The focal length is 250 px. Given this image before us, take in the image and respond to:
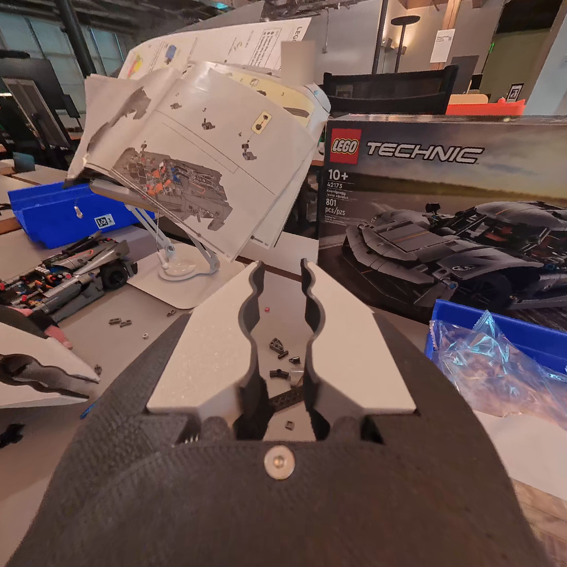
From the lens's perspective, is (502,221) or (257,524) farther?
(502,221)

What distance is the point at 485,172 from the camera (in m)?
0.266

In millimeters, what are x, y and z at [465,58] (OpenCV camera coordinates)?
(2381, -2944, 3369)

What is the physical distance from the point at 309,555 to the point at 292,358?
0.307 meters

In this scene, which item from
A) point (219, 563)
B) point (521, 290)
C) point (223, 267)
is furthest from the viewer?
point (223, 267)

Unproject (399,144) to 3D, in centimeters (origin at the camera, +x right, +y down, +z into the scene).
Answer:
(13.4, -16.2, 29.7)

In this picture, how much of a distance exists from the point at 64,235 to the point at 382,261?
72.9 cm

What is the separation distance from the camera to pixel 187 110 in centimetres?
33.1

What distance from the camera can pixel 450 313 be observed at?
0.278 metres

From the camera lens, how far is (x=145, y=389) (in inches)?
2.60

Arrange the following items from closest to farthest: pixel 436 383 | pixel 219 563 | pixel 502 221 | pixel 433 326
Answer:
pixel 219 563 → pixel 436 383 → pixel 433 326 → pixel 502 221

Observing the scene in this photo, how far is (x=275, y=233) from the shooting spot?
342mm

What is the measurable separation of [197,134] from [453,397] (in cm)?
37.1

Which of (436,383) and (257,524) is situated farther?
(436,383)

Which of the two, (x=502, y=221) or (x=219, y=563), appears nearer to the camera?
(x=219, y=563)

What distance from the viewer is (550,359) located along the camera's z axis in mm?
250

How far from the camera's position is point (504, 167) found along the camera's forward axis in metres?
0.256

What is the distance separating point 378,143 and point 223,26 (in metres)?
0.324

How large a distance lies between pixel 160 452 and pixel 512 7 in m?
8.018

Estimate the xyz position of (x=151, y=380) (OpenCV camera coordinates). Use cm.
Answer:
(-3.6, 2.6, 6.9)

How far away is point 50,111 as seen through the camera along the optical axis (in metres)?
1.346

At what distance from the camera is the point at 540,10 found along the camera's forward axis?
451.1 cm

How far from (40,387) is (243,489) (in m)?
0.308
